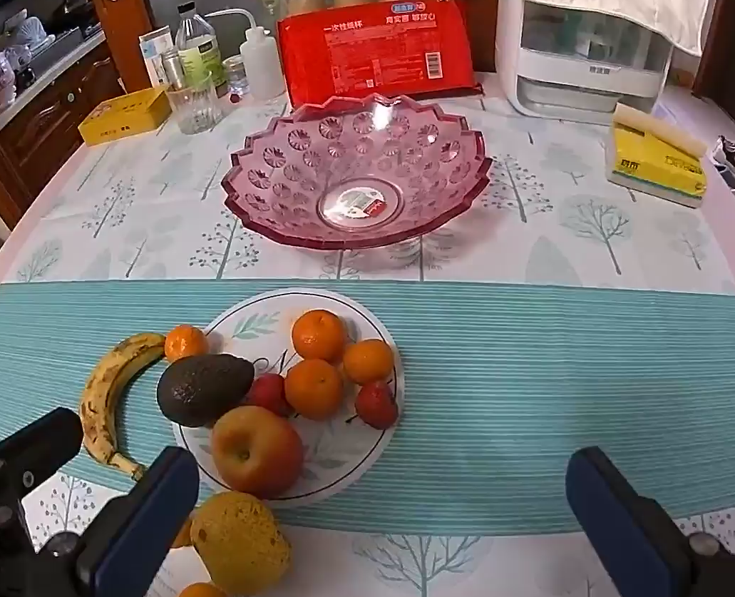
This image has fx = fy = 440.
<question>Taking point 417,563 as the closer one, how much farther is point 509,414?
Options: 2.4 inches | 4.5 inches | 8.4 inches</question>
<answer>2.4 inches</answer>
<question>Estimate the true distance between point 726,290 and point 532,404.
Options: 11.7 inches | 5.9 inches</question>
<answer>11.7 inches</answer>
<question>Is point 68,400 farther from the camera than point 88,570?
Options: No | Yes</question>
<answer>Yes</answer>
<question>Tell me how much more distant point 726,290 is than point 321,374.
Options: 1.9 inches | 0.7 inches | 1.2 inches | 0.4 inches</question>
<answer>1.9 inches</answer>
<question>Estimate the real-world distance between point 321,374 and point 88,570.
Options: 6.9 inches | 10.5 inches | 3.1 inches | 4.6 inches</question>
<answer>10.5 inches</answer>
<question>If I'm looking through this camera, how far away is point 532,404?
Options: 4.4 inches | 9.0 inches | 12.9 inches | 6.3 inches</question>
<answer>12.9 inches</answer>
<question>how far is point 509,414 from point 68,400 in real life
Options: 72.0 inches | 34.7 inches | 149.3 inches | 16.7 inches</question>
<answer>16.7 inches</answer>
